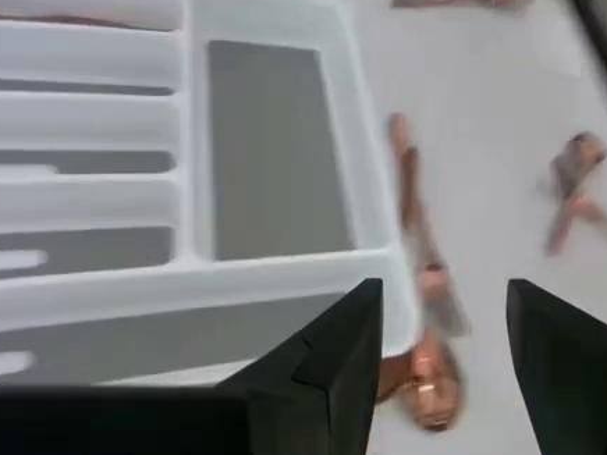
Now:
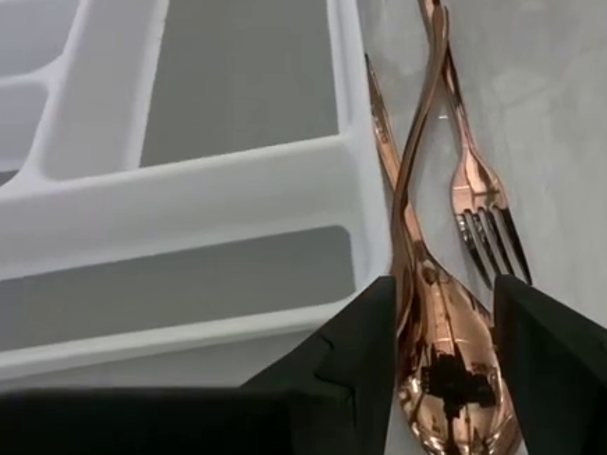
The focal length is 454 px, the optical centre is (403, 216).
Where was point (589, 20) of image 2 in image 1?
[490, 169]
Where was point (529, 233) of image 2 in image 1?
[460, 302]
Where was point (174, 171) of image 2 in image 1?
[289, 262]
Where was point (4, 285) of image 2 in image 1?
[122, 322]
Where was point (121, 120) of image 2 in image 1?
[200, 201]
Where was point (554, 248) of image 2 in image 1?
[473, 312]
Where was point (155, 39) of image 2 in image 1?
[203, 129]
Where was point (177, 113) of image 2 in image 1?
[233, 196]
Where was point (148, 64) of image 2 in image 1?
[203, 152]
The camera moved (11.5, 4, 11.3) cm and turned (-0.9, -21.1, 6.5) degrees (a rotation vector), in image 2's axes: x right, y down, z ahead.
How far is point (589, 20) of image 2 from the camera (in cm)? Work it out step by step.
Same point in image 1: (490, 169)
Lens distortion: small
Without the rotation = (490, 169) rotated by (0.9, 21.1, -6.5) degrees = (678, 132)
Shift in y = 132 - 20 = 112 px
Pixels from centre = 132 - 216 = -84 px
Depth = (focal length * move down - pixels from centre * move ahead) / shift = (454 * 4 - (-84) * 11.3) / 112 = (1816 - (-949.2)) / 112 = 2765.2 / 112 = 24.7 cm
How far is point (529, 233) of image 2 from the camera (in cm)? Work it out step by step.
Same point in image 1: (460, 302)
Lens distortion: small
Without the rotation = (460, 302) rotated by (0.9, 21.1, -6.5) degrees = (657, 287)
Shift in x = 657 - 529 = 128 px
Pixels from centre = 657 - 403 = 254 px
Depth = (focal length * move right - pixels from centre * move ahead) / shift = (454 * 11.5 - 254 * 11.3) / 128 = (5221 - 2870.2) / 128 = 2350.8 / 128 = 18.4 cm
